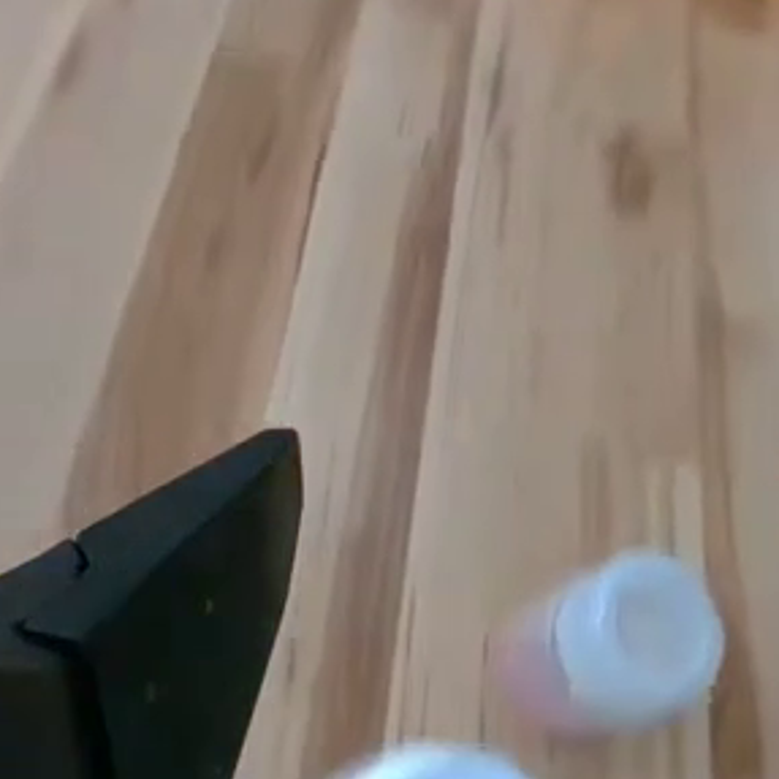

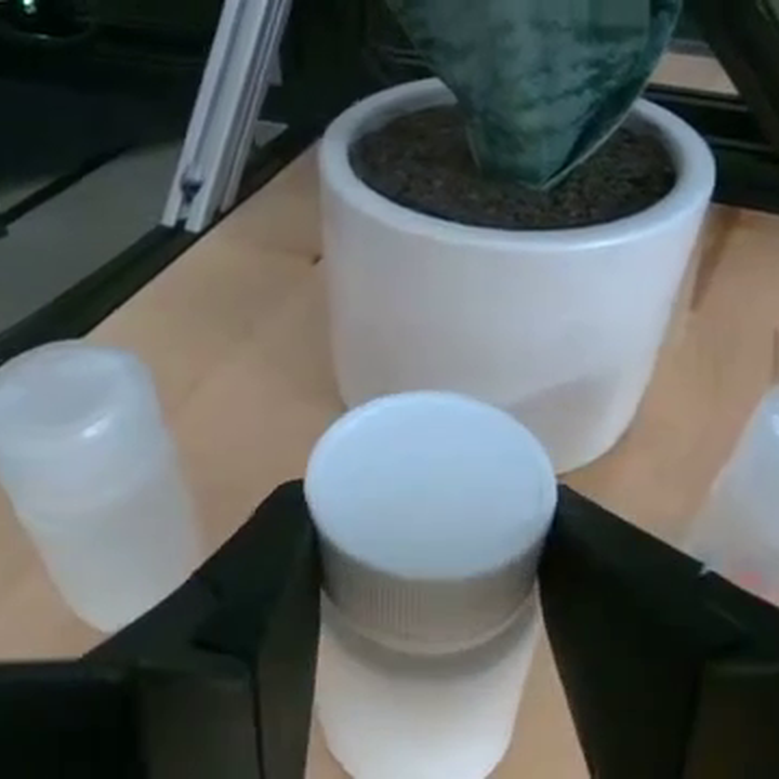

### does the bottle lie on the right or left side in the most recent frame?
left

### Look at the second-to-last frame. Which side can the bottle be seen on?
right

